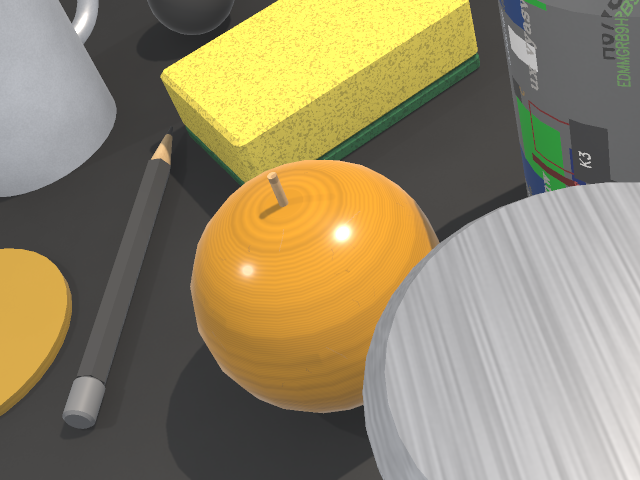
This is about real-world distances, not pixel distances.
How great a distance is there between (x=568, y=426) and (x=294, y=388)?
0.426 feet

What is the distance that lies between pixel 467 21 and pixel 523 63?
12.5 cm

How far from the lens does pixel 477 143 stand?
326 millimetres

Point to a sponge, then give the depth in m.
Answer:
[318, 78], 0.323 m

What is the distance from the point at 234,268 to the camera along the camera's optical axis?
0.226 metres

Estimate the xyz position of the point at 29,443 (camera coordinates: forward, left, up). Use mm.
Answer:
(287, 95, -66)

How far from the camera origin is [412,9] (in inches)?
13.24

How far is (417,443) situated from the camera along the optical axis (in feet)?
0.359

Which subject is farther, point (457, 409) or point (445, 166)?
point (445, 166)

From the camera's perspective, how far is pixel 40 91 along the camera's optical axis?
1.182ft

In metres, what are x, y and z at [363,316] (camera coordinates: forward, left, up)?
(0.220, -0.011, -0.019)

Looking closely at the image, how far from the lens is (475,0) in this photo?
1.277 feet

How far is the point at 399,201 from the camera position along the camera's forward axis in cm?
23.7

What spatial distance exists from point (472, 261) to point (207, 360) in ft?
0.583

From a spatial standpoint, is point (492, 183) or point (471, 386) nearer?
point (471, 386)

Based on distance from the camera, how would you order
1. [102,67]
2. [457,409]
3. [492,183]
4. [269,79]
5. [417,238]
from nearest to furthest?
[457,409] < [417,238] < [492,183] < [269,79] < [102,67]

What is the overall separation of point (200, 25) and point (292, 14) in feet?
0.243

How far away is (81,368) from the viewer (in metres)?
0.290
